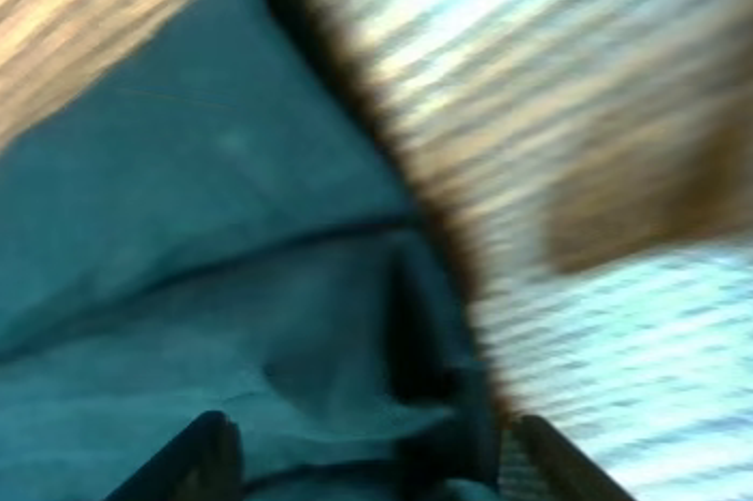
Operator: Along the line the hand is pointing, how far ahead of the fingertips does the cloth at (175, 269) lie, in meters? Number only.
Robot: 0.045
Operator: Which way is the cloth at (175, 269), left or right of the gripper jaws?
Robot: left
